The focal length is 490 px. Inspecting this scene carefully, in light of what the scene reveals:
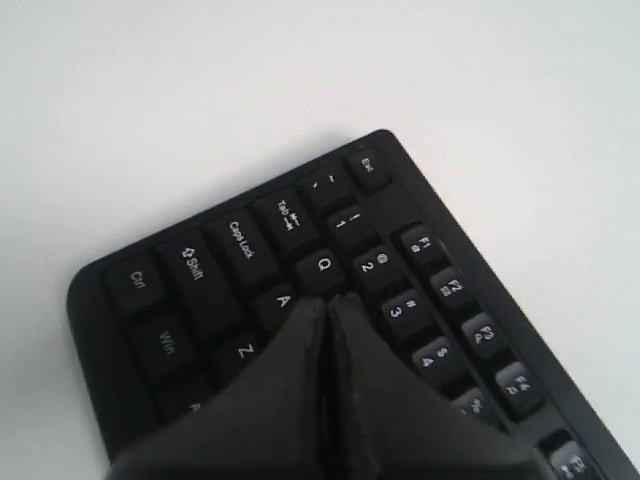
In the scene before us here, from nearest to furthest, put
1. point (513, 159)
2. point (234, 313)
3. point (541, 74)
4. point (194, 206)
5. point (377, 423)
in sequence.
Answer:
point (377, 423)
point (234, 313)
point (194, 206)
point (513, 159)
point (541, 74)

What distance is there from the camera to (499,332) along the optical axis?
0.17 meters

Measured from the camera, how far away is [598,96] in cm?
24.9

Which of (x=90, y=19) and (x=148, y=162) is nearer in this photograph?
(x=148, y=162)

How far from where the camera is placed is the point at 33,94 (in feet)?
0.71

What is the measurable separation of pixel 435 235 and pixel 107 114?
149mm

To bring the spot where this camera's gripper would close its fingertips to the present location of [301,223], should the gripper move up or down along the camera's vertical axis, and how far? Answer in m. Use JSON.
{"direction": "up", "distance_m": 0.033}

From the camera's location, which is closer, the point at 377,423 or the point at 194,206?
the point at 377,423

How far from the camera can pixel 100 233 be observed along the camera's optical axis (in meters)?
0.19

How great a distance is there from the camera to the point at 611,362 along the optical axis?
194 mm

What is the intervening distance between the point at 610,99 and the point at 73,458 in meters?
0.28

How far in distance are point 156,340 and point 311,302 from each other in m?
0.08

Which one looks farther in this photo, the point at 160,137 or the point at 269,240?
the point at 160,137

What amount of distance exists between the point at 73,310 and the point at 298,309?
0.10 meters

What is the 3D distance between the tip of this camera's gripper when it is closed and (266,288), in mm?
57

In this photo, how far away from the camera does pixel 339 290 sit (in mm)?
173

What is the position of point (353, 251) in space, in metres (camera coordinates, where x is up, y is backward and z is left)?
(-0.011, -0.180, -0.013)

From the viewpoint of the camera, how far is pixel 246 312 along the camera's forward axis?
0.17 metres

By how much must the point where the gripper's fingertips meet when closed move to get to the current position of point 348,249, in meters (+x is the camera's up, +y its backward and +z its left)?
(0.023, -0.059, -0.009)

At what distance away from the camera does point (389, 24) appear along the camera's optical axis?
255mm

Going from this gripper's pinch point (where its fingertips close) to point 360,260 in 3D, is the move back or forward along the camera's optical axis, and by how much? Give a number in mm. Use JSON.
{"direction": "forward", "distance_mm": 57}

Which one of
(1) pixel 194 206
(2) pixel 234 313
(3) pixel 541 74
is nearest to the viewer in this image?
(2) pixel 234 313

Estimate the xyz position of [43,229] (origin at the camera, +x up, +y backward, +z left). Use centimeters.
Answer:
(-0.3, -19.3, 10.7)

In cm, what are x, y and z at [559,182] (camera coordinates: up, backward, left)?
(1.7, -22.5, -10.9)

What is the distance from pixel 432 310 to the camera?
17.4 centimetres

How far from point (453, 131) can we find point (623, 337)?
0.11m
